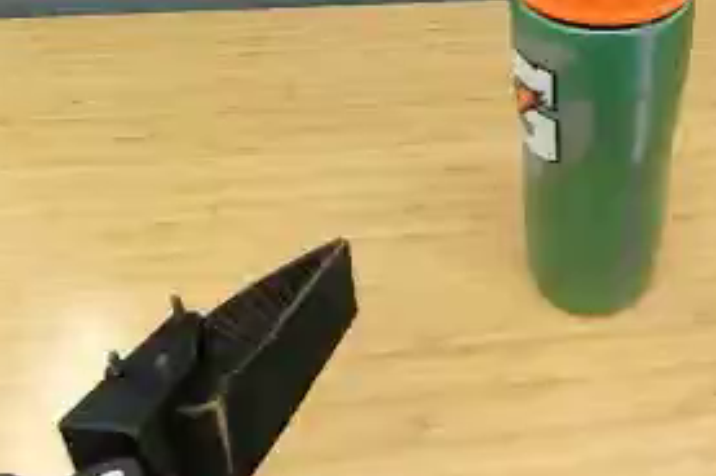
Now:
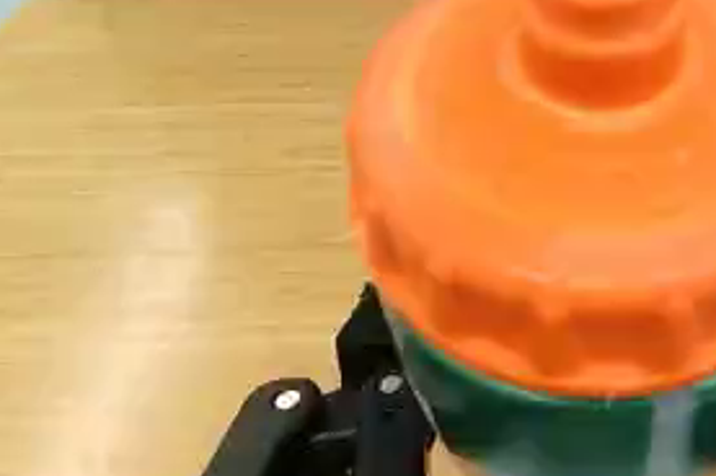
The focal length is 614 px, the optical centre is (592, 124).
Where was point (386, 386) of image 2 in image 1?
on the gripper
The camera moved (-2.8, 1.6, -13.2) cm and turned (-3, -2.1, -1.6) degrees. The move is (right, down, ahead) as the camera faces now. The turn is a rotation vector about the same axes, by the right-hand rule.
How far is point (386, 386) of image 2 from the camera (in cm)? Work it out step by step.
In image 1: it moves with the camera, so can't triangulate
Depth by eye ≈ 12.0 cm
